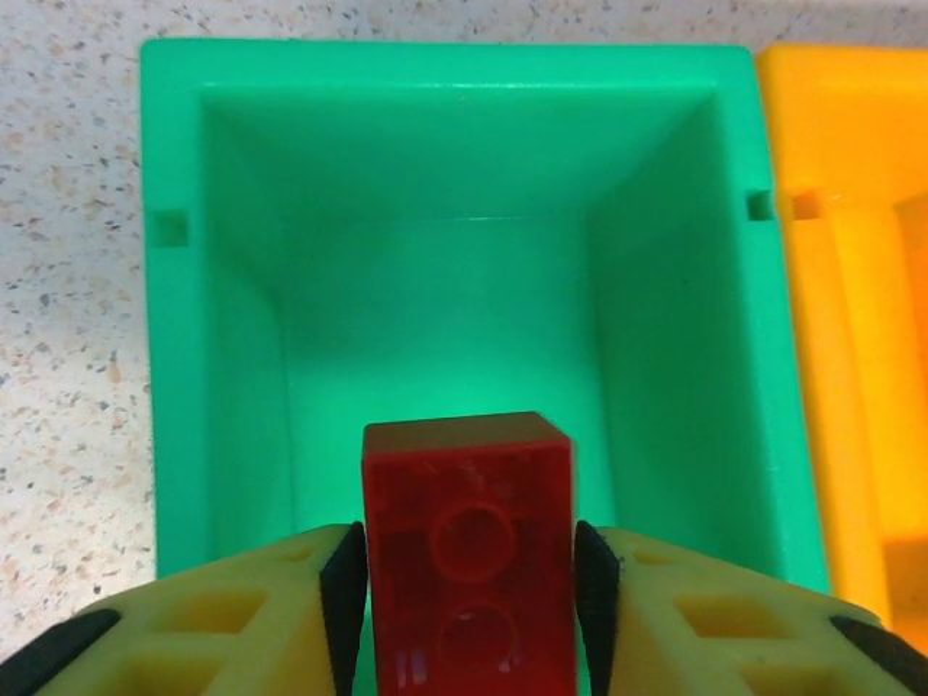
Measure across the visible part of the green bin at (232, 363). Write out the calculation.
Real size ≈ 11.9 cm
Opposite edges: (147, 309), (789, 319)
Size in the image = sqrt((789 - 147)^2 + (319 - 309)^2) = 642 px
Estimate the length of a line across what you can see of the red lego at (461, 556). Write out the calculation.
Real size ≈ 3.0 cm
Opposite edges: (369, 558), (572, 554)
Size in the image = sqrt((572 - 369)^2 + (558 - 554)^2) = 203 px
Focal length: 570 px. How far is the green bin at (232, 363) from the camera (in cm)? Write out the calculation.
Distance from the camera = focal length * real size / size in the image = 570 * 11.9 / 642 = 10.6 cm
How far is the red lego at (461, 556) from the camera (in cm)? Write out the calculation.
Distance from the camera = focal length * real size / size in the image = 570 * 3.0 / 203 = 8.4 cm
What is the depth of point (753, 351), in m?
0.11
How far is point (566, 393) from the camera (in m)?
0.18
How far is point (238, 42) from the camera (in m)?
0.10
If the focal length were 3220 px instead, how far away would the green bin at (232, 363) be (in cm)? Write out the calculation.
Distance from the camera = focal length * real size / size in the image = 3220 * 11.9 / 642 = 59.7 cm
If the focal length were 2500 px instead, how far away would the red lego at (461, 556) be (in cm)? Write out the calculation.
Distance from the camera = focal length * real size / size in the image = 2500 * 3.0 / 203 = 36.9 cm
